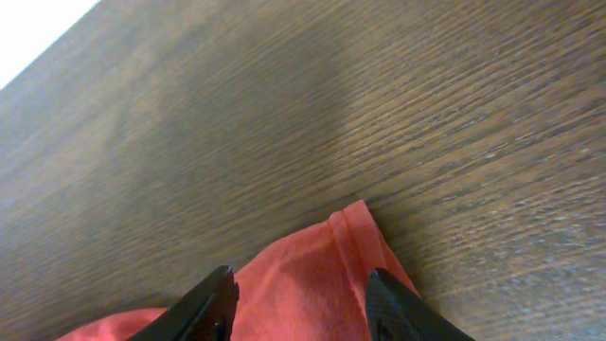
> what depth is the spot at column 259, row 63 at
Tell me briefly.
15.2 cm or so.
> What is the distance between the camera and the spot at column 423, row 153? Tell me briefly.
Roughly 10.9 cm.
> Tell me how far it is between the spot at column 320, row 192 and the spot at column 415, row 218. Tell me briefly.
That's roughly 3.7 cm.
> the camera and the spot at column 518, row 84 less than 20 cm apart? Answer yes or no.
yes
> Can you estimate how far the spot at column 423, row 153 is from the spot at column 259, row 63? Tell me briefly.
~9.0 cm
